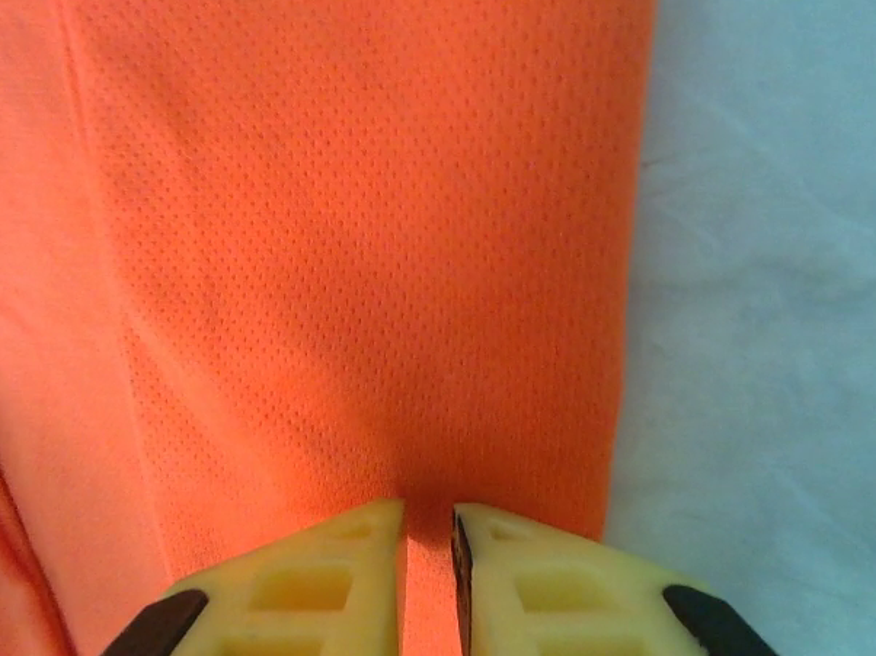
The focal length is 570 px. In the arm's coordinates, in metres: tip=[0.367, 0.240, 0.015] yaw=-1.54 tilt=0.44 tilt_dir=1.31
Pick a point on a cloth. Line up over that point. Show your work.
Cloth: at (373, 226)
Where the gripper would land: (439, 520)
Error right in the image ≈ -0.009 m
Error up in the image ≈ 0.049 m
Image right, in the arm's axes = (cos(yaw), sin(yaw)) = (cos(-1.54), sin(-1.54)) = (0.031, -1.000)
Image up, in the arm's axes = (-sin(yaw), cos(yaw)) = (1.000, 0.031)
Move = error right * image right + error up * image up = -0.009 * (0.031, -1.000) + 0.049 * (1.000, 0.031) = (0.049, 0.011) m
Target = tip + move = (0.367, 0.240) + (0.049, 0.011) = (0.416, 0.251) m
Distance to move = sqrt(0.049^2 + 0.011^2) = 0.050 m
Lined up before moving (within 0.02 m)? 0.050 >= 0.02, so no
